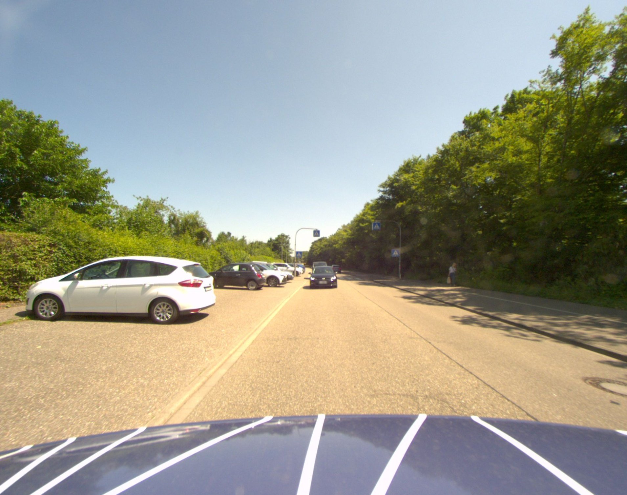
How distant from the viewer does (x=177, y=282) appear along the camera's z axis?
724cm

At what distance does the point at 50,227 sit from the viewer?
10645 mm

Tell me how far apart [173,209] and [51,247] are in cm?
2336

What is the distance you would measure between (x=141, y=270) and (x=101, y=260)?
18.2 feet

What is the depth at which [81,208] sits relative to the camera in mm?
19037

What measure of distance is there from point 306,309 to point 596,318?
892cm

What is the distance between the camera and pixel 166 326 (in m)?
6.98

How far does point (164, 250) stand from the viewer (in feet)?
53.8

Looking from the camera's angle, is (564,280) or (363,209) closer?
(564,280)

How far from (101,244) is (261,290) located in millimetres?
8247

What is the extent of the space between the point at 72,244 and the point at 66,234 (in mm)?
508

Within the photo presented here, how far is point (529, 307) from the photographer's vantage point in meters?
10.9

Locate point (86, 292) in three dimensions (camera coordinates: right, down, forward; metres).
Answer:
(-5.26, 1.08, 7.03)

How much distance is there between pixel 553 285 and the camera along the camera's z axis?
14210 millimetres

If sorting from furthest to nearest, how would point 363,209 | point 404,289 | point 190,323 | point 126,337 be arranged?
point 363,209 > point 404,289 > point 190,323 > point 126,337

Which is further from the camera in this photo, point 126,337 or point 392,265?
point 392,265

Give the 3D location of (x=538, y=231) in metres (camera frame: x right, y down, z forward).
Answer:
(10.99, -0.72, 14.31)

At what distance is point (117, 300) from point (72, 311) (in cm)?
107

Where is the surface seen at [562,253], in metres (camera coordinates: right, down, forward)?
(11.67, 0.33, 13.65)

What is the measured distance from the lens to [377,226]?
31.2 m

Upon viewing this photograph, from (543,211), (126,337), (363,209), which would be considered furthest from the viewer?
(363,209)

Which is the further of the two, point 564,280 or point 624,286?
point 564,280

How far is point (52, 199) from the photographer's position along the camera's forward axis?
1776 centimetres
